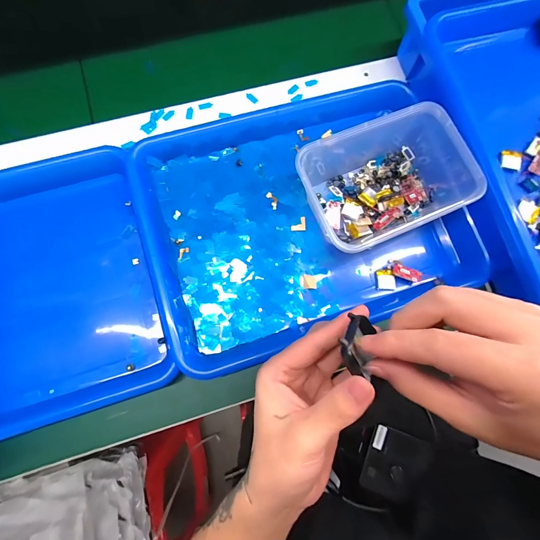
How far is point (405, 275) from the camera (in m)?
0.311
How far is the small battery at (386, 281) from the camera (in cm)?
31.4
